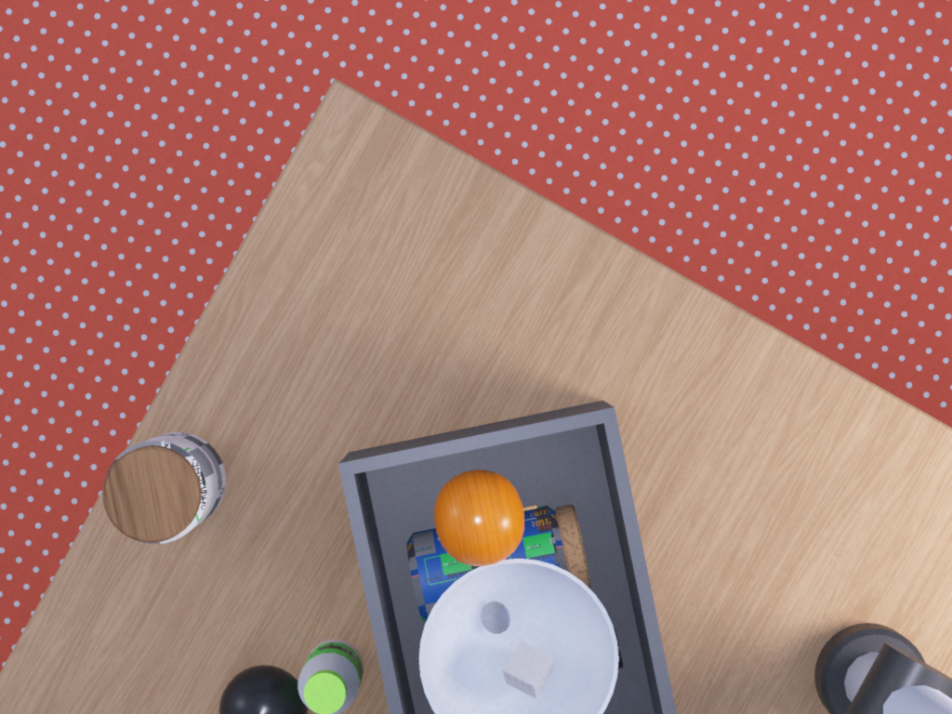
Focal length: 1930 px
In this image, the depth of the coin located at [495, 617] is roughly 1.41 m.
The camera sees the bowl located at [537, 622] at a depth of 1.42 m.
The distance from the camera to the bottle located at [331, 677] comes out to 1.39 m.
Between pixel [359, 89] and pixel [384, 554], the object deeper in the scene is pixel [359, 89].
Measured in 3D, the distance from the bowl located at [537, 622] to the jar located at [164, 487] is 0.29 m.
